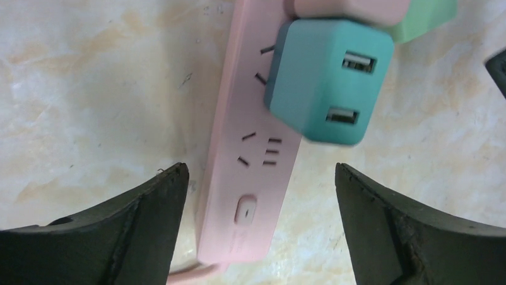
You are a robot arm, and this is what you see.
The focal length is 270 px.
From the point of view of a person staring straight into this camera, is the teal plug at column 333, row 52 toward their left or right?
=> left
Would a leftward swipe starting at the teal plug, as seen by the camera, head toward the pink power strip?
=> yes
